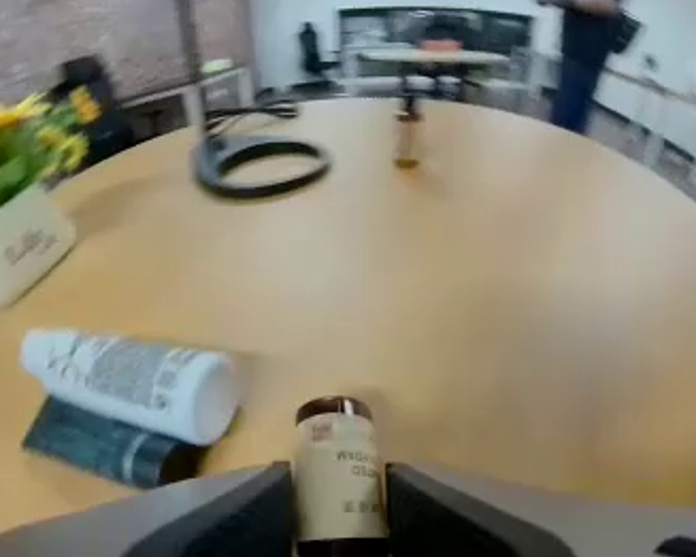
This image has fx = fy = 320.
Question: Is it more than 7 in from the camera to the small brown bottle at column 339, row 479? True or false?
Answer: false

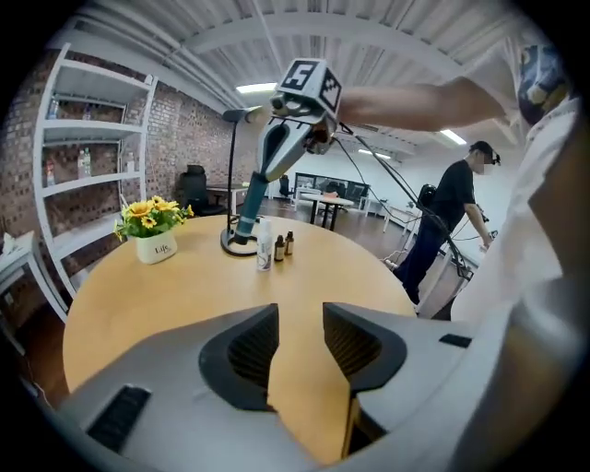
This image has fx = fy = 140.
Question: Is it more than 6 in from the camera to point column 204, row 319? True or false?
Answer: true

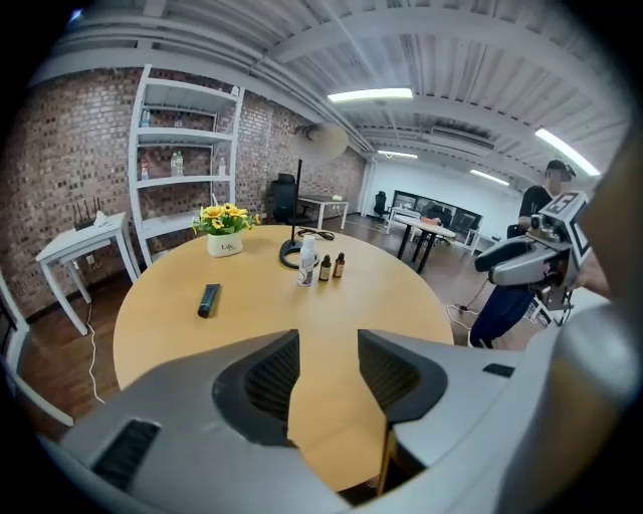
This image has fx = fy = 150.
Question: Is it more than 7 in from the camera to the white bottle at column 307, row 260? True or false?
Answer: true

